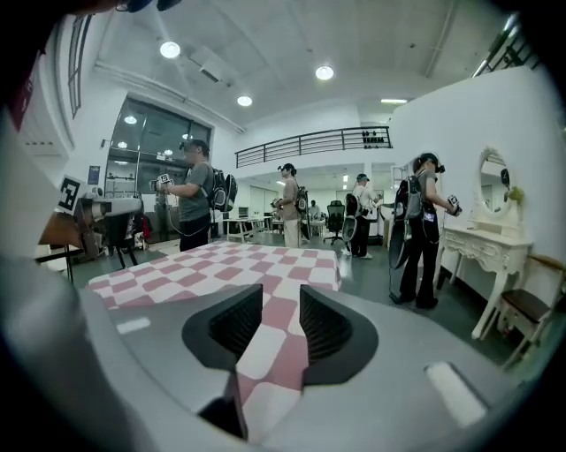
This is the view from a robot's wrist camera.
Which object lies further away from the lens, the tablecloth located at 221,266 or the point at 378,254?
the point at 378,254
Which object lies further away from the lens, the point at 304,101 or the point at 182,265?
the point at 304,101
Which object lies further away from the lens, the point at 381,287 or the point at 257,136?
the point at 257,136
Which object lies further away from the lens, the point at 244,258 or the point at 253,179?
the point at 253,179
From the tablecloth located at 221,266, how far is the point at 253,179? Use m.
5.90 m
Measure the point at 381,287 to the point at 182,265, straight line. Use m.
1.93 m
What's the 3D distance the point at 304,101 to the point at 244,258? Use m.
6.04 m
